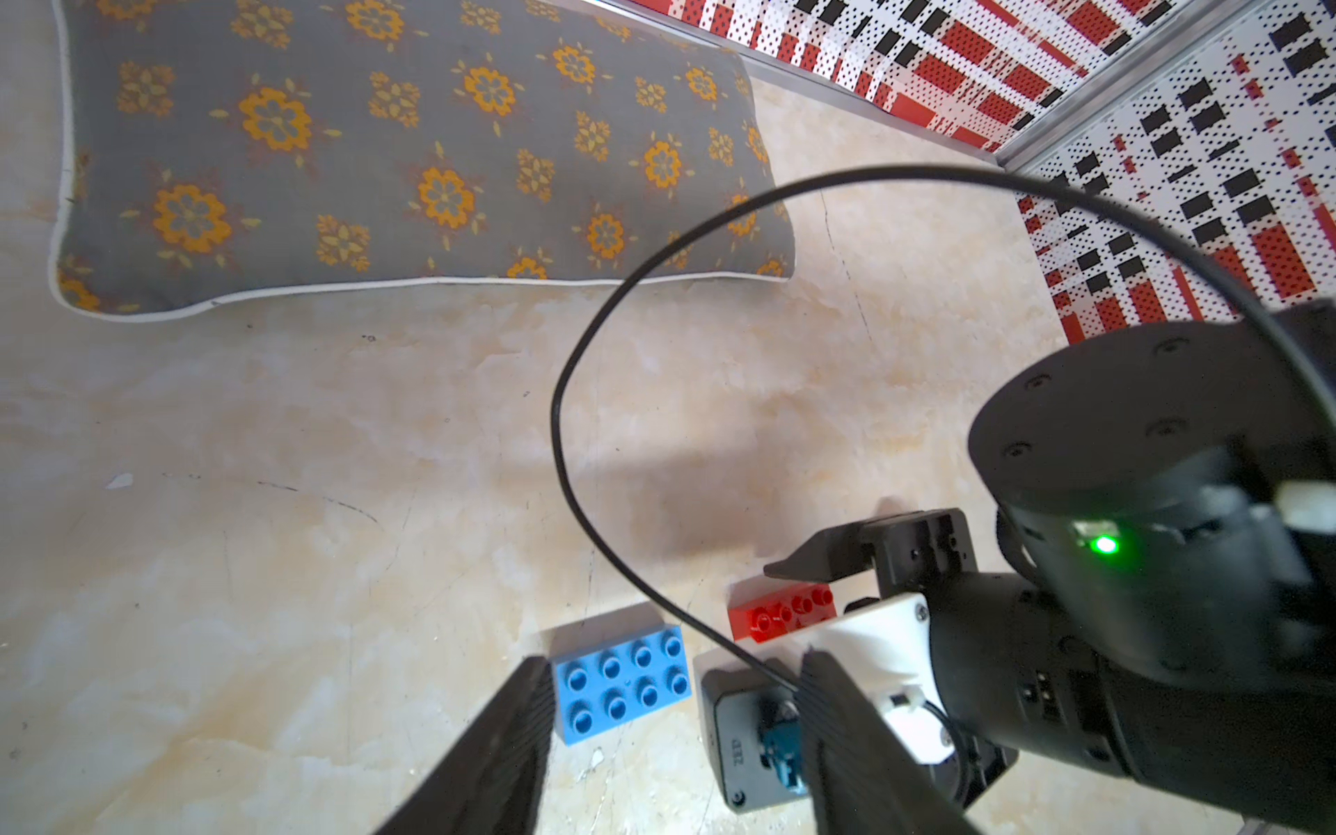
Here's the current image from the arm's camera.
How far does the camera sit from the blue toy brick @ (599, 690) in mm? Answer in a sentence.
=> Relative to the camera, the blue toy brick @ (599, 690) sits at a depth of 216 millimetres.
